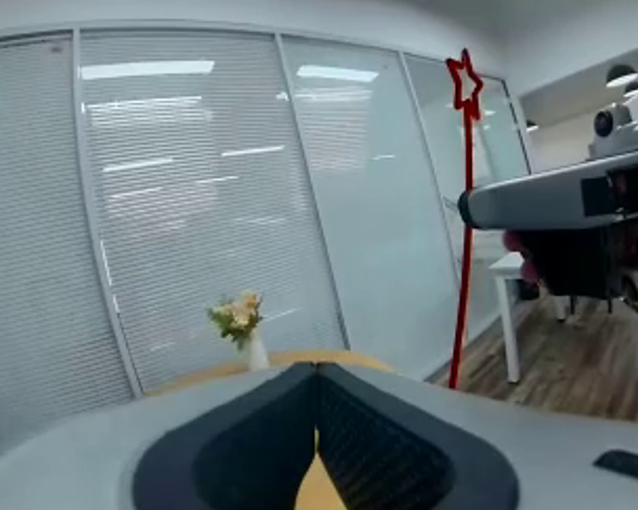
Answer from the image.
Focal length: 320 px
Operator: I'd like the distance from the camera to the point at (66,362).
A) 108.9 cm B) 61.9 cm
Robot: A
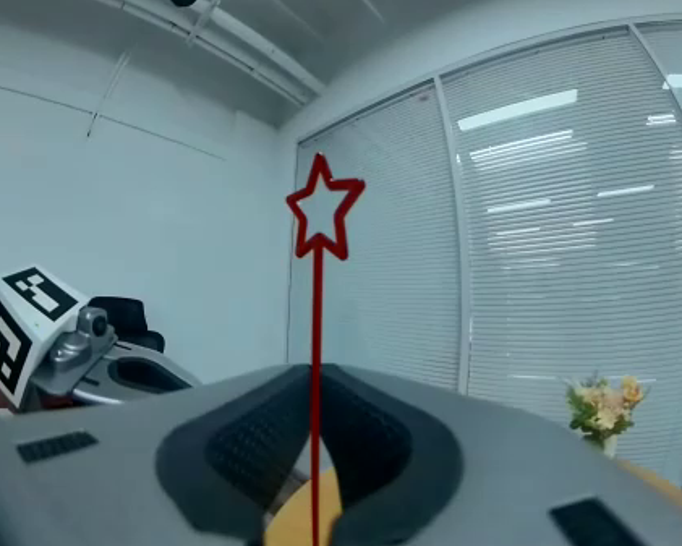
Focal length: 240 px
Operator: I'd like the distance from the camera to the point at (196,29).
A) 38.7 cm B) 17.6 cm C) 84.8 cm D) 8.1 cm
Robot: C
